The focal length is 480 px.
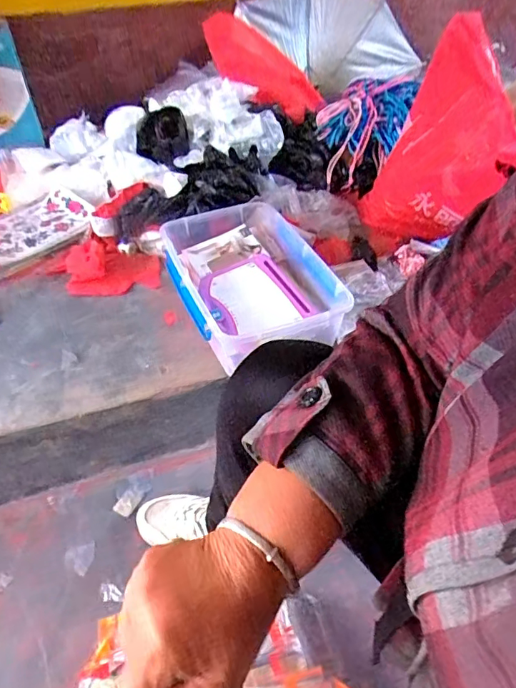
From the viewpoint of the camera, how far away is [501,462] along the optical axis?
216 millimetres

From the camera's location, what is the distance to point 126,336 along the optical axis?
878 millimetres

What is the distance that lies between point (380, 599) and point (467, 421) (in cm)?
24.3

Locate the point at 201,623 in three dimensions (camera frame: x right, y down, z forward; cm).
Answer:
(-3.0, 14.7, 25.3)

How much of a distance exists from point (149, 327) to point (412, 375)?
0.646 meters

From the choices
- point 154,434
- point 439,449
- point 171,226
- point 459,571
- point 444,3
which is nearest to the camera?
point 459,571

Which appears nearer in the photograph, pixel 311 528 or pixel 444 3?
pixel 311 528

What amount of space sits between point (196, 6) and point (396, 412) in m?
1.632

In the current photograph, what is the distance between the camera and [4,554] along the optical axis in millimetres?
798

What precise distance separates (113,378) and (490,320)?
662 mm

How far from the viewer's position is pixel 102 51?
1.728 m

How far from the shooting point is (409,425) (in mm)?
342

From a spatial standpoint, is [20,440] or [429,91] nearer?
[20,440]

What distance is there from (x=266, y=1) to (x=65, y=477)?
4.846 feet

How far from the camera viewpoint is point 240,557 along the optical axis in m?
0.284

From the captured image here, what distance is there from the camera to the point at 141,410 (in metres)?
0.801

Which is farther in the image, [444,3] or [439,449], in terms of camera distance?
[444,3]

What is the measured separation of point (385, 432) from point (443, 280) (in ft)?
0.361

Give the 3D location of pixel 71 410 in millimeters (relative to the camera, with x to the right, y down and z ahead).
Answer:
(-297, 107, 765)

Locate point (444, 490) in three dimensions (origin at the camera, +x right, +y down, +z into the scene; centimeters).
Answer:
(10.1, 7.9, 26.1)

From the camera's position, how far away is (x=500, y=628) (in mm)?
191

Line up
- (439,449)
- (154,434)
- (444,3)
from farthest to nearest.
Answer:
(444,3), (154,434), (439,449)

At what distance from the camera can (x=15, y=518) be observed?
829 millimetres
